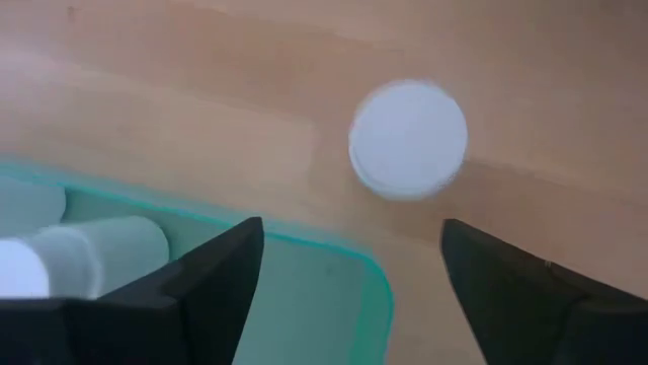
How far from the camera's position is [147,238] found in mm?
169

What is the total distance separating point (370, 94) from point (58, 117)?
0.619 feet

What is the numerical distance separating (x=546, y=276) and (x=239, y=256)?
0.069m

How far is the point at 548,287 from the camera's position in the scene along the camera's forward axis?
0.208 feet

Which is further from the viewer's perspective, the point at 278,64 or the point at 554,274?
the point at 278,64

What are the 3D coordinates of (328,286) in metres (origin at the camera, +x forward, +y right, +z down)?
(0.174, 0.003, 0.056)

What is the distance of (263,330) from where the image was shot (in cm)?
17.8

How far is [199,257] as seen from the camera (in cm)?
7.5

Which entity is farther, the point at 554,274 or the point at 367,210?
the point at 367,210

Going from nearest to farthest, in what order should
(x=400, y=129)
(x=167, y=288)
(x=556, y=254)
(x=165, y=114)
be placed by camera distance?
(x=167, y=288) → (x=400, y=129) → (x=556, y=254) → (x=165, y=114)

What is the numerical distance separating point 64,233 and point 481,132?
0.195 metres

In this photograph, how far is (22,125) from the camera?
20.1 cm

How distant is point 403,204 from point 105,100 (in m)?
0.184

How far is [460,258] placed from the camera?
0.093m

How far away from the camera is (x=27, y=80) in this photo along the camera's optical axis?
0.202 meters

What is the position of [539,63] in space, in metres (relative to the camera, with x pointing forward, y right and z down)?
(0.164, 0.109, -0.060)

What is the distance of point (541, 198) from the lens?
6.38 inches

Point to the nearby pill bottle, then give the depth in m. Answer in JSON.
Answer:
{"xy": [407, 139], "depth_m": 0.104}
